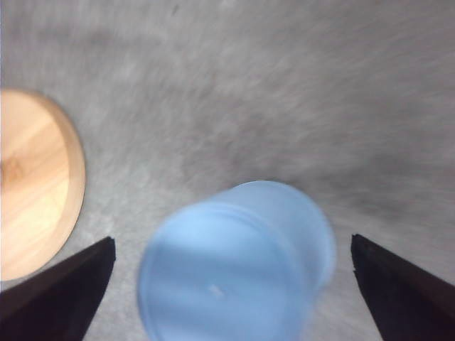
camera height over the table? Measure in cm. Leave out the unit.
21.0

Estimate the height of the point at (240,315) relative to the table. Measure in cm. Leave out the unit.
10.8

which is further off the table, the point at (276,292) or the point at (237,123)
point at (276,292)

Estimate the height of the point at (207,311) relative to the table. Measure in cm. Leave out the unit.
10.7

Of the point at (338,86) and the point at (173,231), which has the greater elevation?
point at (173,231)

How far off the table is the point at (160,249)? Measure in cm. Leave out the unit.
10.7

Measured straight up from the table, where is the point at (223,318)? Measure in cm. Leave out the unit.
10.8

